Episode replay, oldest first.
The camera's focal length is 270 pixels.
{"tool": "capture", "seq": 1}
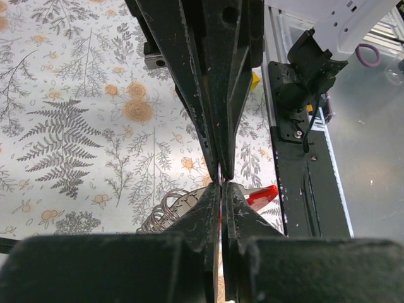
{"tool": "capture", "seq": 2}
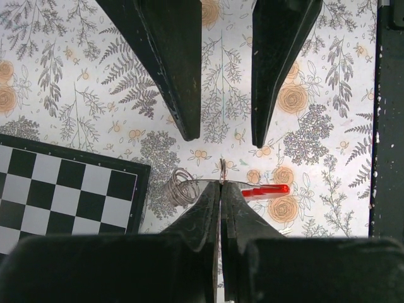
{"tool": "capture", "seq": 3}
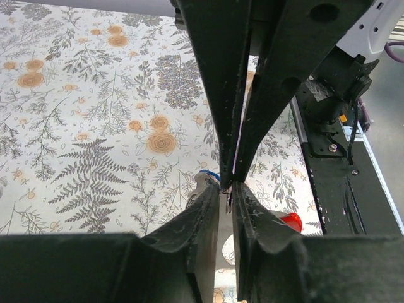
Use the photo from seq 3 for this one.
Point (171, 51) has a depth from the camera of 58 centimetres.
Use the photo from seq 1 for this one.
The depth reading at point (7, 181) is 35 centimetres.
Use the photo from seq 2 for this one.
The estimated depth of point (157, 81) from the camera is 12 centimetres.
